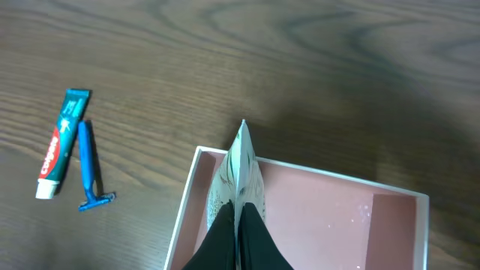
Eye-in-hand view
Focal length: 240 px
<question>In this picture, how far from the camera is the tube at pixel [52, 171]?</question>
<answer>I'd estimate 29.7 cm.</answer>
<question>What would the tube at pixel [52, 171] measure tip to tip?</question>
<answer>It comes to about 14.6 cm.</answer>
